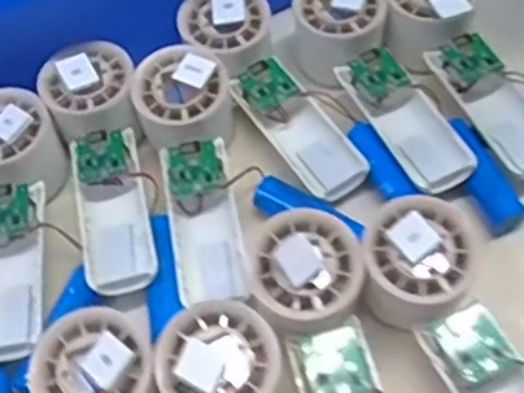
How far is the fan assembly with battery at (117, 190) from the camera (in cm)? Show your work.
Opposite edges: (89, 43), (154, 339)
True span ~ 17.6 cm
Span in the image = sqrt((154 - 89)**2 + (339 - 43)**2) = 303 px
Focal length ~ 750 px
Depth = focal length * true span / span in the image = 750 * 17.6 / 303 = 43.6 cm
